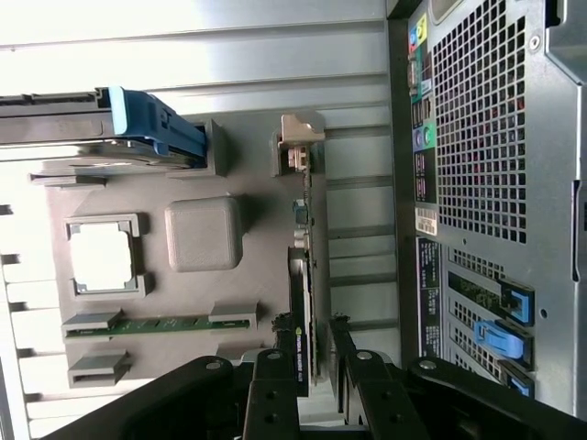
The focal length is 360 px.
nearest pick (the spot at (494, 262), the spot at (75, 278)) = spot at (494, 262)
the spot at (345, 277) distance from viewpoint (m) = 0.30
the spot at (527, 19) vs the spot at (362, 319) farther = spot at (362, 319)
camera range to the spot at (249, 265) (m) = 0.29
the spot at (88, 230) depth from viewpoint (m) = 0.27
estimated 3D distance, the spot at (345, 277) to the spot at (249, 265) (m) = 0.08
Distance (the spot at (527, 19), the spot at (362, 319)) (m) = 0.23
